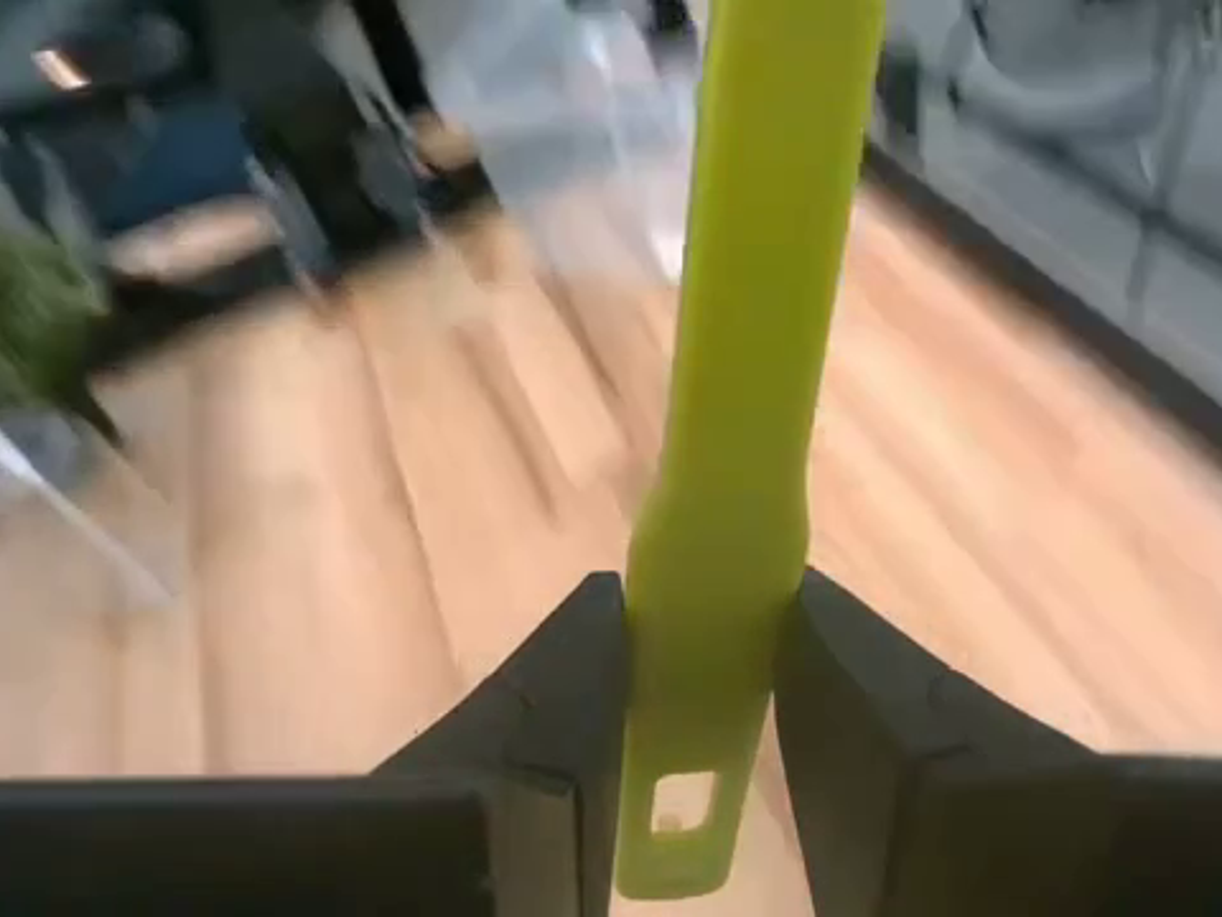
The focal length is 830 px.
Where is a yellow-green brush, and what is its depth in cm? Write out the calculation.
Position in the image: (747, 357)
Opposite edges: (664, 436), (805, 457)
Span in the image = sqrt((805 - 664)^2 + (457 - 436)^2) = 143 px
Real span ≈ 1.5 cm
Depth = focal length * real span / span in the image = 830 * 1.5 / 143 = 8.7 cm
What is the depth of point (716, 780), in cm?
10.7
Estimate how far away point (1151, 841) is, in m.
0.039
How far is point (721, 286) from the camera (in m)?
0.077
